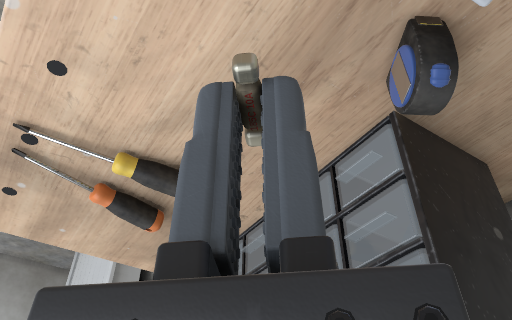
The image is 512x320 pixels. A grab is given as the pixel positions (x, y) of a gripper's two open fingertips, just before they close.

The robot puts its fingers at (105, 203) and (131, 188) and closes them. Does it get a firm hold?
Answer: Yes

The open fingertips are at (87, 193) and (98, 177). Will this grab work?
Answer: Yes

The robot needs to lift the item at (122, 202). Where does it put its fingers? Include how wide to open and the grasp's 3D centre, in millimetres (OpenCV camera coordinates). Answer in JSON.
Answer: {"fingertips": [[84, 192], [101, 177]], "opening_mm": 44, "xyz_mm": [-205, 31, 548]}

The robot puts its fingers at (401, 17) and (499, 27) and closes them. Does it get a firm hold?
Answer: No

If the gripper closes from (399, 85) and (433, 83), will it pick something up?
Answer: No

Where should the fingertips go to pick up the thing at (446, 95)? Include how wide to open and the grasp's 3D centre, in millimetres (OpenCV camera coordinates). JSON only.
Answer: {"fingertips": [[376, 70], [462, 81]], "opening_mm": 78, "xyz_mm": [141, -72, 375]}

